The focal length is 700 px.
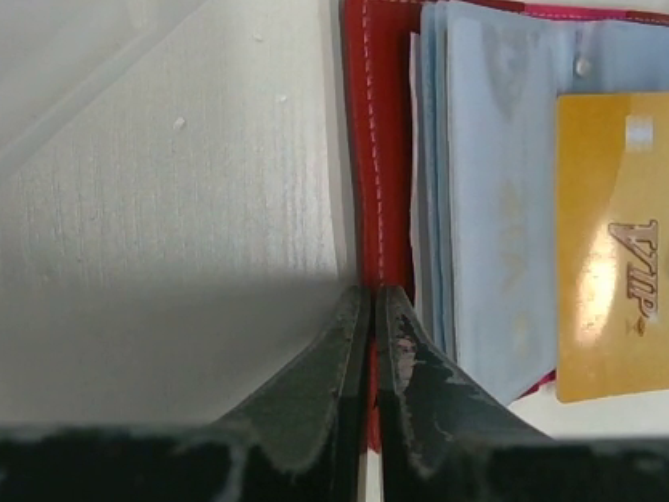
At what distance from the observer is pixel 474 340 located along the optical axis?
15.8 cm

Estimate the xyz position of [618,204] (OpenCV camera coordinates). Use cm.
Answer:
(7.6, -1.2, 17.9)

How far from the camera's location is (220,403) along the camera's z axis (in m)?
0.135

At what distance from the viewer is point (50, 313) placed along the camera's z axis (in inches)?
4.54

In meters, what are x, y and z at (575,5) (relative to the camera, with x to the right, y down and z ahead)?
(0.067, -0.068, 0.185)

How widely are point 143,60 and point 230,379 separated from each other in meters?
0.061

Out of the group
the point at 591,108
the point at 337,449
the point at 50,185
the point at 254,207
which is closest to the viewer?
the point at 337,449

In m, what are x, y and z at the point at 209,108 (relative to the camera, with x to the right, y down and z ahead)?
(-0.023, -0.026, 0.127)

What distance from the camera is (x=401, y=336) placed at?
109 mm

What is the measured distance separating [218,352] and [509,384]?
2.92 inches

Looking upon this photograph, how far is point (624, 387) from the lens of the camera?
0.188m

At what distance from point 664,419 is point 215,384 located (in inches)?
6.81

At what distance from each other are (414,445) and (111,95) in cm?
8.0

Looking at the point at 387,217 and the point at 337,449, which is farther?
the point at 387,217

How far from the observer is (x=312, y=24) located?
0.138 m

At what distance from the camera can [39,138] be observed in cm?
11.1

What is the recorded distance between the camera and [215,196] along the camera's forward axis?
0.130 metres

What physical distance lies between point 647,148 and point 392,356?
0.117 meters

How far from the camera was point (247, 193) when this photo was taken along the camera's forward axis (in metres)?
0.133

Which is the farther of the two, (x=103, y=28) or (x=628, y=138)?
(x=628, y=138)

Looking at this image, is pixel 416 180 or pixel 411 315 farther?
pixel 416 180

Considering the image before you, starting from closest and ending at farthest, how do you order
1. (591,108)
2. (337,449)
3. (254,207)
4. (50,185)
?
(337,449) → (50,185) → (254,207) → (591,108)

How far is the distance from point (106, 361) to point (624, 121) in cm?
13.8
